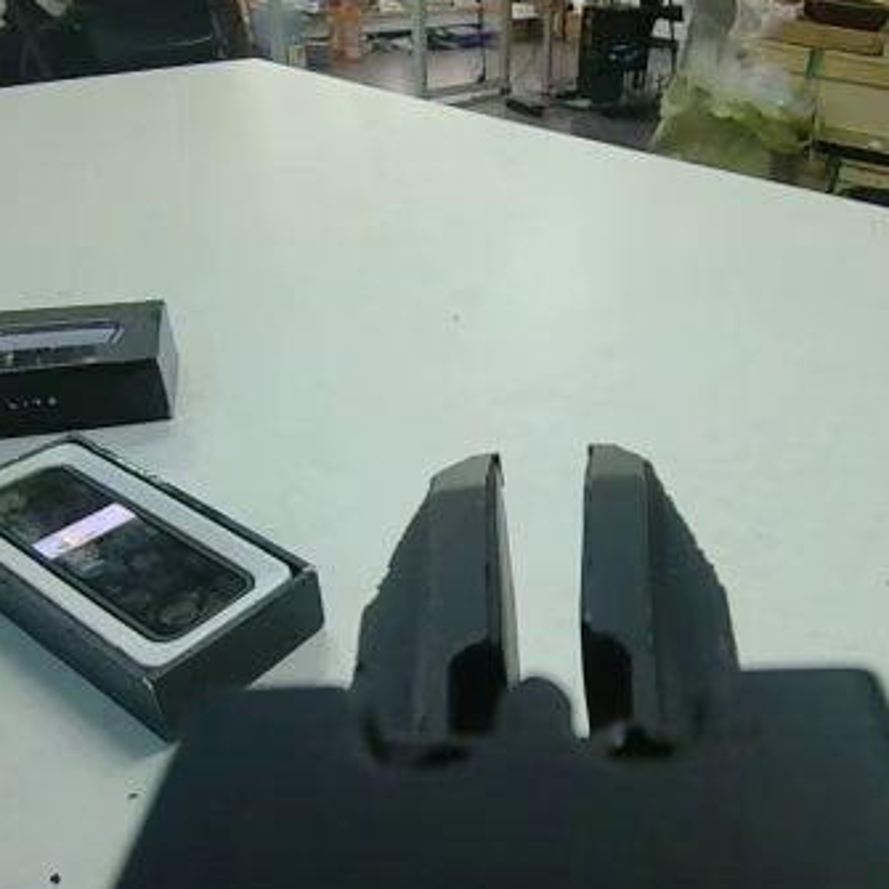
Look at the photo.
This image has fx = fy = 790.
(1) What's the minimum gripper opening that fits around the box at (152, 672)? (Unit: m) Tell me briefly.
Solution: Roughly 0.052 meters.
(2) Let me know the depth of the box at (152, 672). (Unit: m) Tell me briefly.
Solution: Around 0.175 meters.
